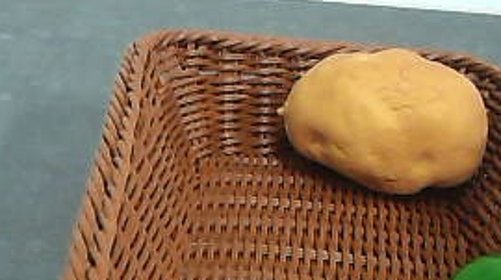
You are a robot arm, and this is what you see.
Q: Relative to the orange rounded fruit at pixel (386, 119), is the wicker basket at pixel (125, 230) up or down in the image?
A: down
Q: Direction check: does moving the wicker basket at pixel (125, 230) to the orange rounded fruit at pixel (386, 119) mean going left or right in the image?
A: right
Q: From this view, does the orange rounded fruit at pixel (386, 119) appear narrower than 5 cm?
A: nope
